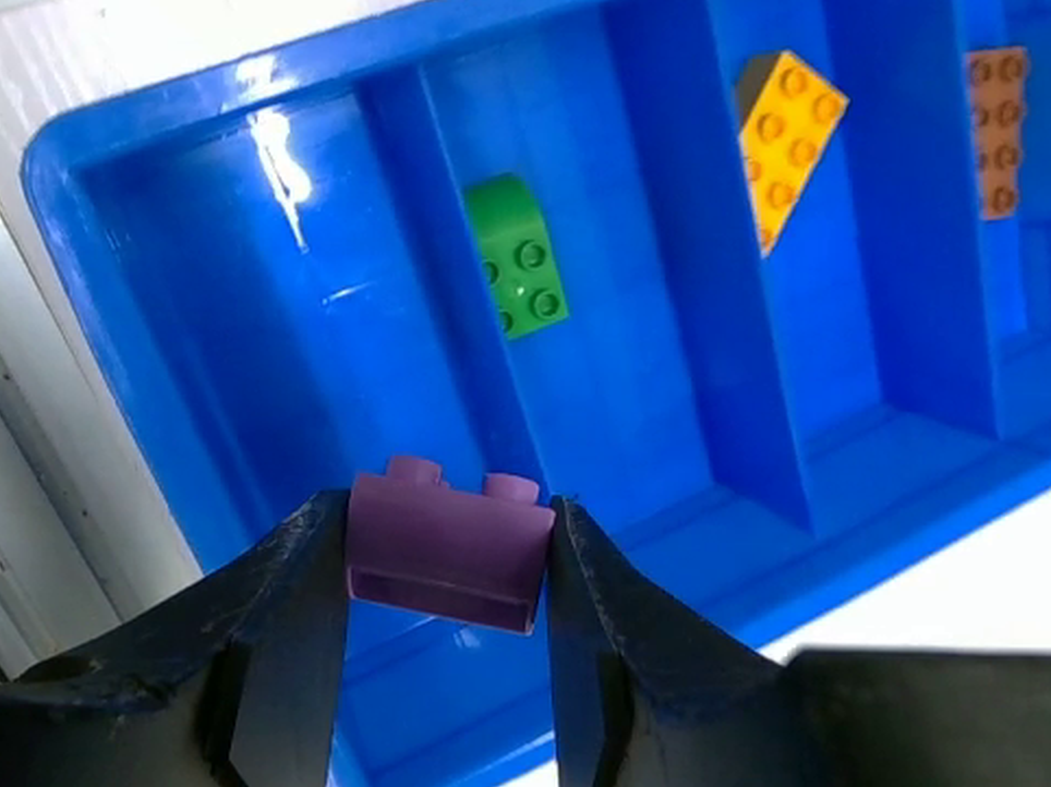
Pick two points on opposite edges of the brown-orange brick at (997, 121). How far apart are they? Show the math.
Physical size: about 6.2 cm
Endpoints: (997, 49), (997, 219)
Apparent size = 219 - 49 = 170 px
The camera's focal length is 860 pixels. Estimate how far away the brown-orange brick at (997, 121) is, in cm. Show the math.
Distance from the camera = focal length * physical size / apparent size = 860 * 6.2 / 170 = 31.4 cm
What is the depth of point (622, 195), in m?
0.286
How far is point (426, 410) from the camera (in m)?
0.285
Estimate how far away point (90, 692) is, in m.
0.064
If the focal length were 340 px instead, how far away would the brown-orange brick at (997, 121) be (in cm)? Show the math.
Distance from the camera = focal length * physical size / apparent size = 340 * 6.2 / 170 = 12.4 cm
